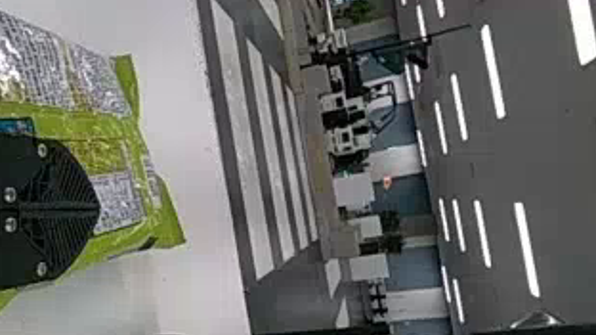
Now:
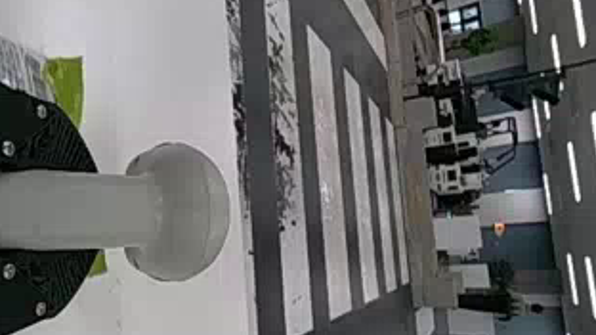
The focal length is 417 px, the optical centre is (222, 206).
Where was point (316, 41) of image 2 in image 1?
[219, 10]
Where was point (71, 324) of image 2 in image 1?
[133, 276]
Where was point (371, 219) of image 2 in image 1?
[282, 182]
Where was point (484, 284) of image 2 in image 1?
[377, 233]
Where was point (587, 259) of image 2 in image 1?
[454, 201]
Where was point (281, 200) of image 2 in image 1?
hidden
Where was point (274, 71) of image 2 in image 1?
hidden
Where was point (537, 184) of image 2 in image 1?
[413, 140]
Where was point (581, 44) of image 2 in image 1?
[441, 15]
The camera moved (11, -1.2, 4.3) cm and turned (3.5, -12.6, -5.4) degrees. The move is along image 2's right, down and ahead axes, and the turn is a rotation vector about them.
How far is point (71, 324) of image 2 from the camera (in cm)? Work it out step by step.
In image 1: (133, 276)
Lens distortion: small
With the camera's turn undone = (133, 276) rotated by (-3.5, 12.6, 5.4) degrees = (218, 296)
Disparity in x = 218 − 71 = 147 px
Pixels from centre = 218 − 222 = -4 px
Depth = (focal length × move right − pixels from centre × move ahead) / disparity = (417 × 11 − (-4) × 4.3) / 147 = (4587 − (-17.2)) / 147 = 4604.2 / 147 = 31.3 cm
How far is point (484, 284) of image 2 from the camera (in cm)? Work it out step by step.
In image 1: (377, 233)
Lens distortion: small
With the camera's turn undone = (377, 233) rotated by (-3.5, 12.6, 5.4) degrees = (489, 284)
Disparity in x = 489 − 484 = 5 px, too small to triangulate
Depth by eye ≈ 1063.1 cm
